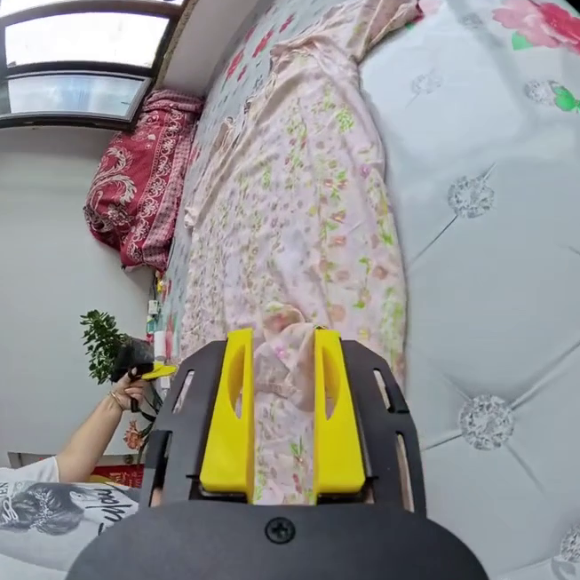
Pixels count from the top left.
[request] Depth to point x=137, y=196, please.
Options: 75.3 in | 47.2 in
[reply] 47.2 in
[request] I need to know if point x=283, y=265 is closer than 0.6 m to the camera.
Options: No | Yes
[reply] Yes
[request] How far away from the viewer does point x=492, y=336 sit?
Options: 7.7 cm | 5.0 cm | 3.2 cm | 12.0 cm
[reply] 12.0 cm
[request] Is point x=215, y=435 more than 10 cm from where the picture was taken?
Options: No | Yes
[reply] No
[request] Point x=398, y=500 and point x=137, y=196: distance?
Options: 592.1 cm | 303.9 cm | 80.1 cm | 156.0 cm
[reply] 156.0 cm
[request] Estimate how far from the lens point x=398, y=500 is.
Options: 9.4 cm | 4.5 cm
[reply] 4.5 cm
